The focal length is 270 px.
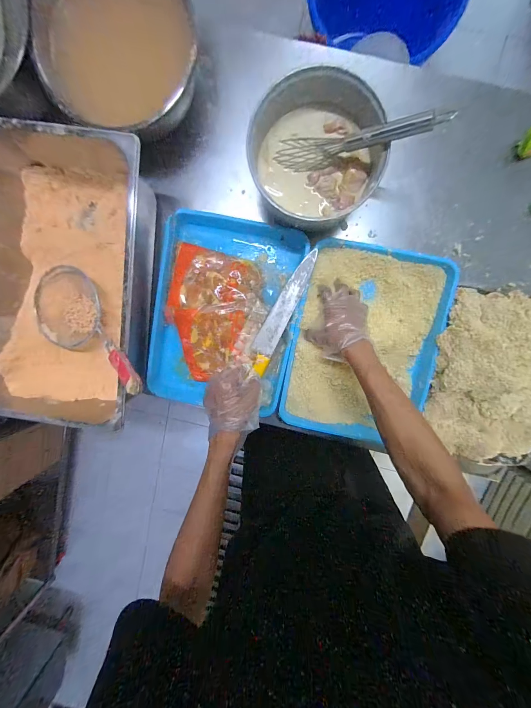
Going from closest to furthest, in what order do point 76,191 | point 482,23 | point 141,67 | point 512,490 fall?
point 141,67, point 76,191, point 482,23, point 512,490

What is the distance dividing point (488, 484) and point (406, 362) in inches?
51.73

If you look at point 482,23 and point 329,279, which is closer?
point 329,279

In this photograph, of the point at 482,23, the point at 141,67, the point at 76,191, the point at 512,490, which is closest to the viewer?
the point at 141,67

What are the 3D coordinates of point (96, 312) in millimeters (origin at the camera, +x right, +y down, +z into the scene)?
(-408, -99, 653)

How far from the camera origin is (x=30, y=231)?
1.890 ft

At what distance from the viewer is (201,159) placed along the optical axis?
62.8 cm

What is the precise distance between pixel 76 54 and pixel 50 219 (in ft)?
0.95

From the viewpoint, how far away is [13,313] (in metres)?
0.57

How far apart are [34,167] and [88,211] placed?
0.352 feet

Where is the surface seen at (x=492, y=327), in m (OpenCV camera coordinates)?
(0.432, -0.049, 0.517)

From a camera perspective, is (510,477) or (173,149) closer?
(173,149)

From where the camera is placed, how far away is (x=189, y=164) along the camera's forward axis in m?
0.62

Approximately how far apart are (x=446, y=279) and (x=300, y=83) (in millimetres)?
446

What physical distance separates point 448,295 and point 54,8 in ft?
2.67

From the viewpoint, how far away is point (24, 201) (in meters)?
0.56

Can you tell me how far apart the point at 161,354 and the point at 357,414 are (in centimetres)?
47.3

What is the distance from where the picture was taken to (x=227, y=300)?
1.915 ft

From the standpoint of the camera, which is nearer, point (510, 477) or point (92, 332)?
point (92, 332)

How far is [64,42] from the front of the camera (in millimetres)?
433

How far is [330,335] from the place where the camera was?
1.742 ft

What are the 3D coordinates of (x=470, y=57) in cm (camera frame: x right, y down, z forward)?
(78.4, -113.3, 105.6)

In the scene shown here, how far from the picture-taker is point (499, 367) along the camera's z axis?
1.695ft
